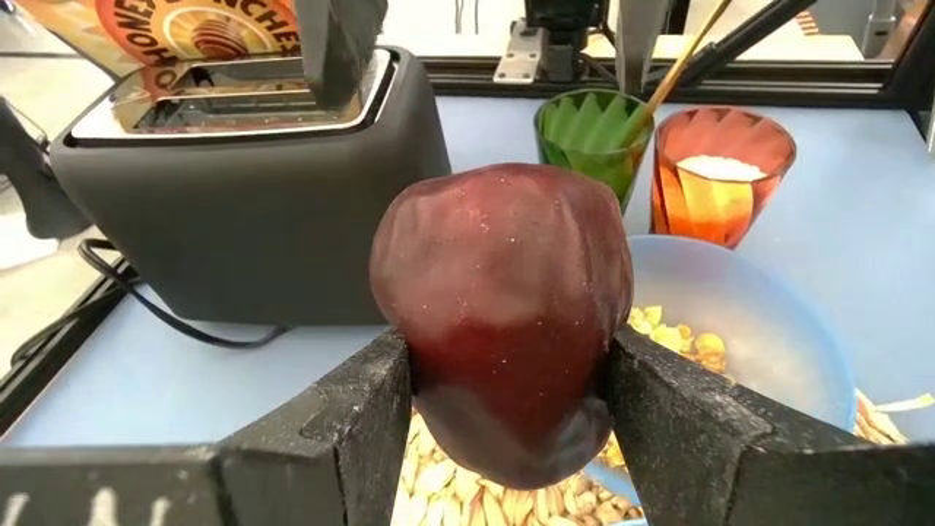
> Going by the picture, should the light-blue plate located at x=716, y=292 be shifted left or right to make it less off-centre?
left
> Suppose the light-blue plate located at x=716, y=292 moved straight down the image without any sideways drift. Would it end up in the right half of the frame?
yes
